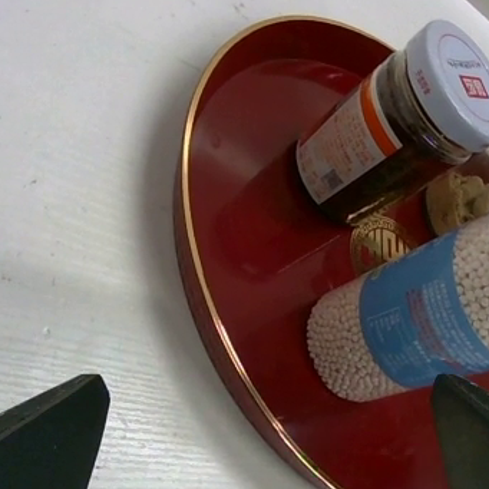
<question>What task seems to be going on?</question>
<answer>The gripper seems to be picking up or placing items on a round tray.</answer>
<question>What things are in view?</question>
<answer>Tray, lidded jar, container of pale beads, beige object, gripper fingers, white surface</answer>
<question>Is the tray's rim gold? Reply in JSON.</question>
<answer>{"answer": "yes"}</answer>
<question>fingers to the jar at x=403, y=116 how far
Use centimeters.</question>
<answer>about 15.6 cm</answer>
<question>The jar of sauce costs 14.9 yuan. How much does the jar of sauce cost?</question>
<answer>The jar of sauce costs 14.9 yuan.</answer>
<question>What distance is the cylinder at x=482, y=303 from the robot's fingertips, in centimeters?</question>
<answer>about 9.1 cm</answer>
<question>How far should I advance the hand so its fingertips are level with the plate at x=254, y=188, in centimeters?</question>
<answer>about 15.1 cm</answer>
